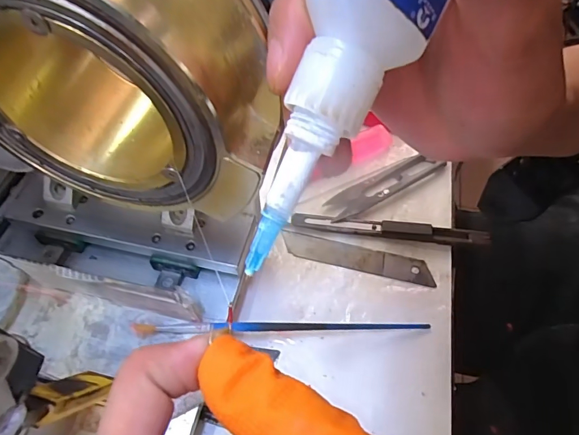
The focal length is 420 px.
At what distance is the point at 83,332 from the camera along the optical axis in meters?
0.22

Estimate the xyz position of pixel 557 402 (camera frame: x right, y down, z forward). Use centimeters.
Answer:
(20.3, 14.0, 31.6)

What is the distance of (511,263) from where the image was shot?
1.291 feet

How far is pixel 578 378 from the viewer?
315 millimetres

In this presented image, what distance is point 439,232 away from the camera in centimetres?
27.4

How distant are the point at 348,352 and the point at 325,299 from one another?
0.03 m

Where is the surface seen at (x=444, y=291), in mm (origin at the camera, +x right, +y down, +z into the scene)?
(96, 46, 259)

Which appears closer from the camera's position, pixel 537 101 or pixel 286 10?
pixel 286 10

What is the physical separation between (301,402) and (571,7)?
1.18 m

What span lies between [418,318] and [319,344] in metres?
0.06

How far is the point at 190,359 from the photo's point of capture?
0.10 metres

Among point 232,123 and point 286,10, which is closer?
point 286,10

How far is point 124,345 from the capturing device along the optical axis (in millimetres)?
216

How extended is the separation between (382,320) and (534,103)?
0.15 m

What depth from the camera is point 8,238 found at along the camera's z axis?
25.2cm

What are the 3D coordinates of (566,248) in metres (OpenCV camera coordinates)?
(0.252, 0.028, 0.379)

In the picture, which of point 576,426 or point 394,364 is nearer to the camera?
point 394,364

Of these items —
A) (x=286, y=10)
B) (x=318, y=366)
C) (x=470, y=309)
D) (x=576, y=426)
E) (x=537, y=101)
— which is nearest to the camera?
(x=286, y=10)

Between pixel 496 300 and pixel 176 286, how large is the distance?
301 millimetres

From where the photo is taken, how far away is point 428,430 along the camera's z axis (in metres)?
0.21

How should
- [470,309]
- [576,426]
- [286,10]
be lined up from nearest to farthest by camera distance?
[286,10], [576,426], [470,309]

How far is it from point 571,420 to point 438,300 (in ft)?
0.53

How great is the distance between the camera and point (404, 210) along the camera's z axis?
0.967 feet
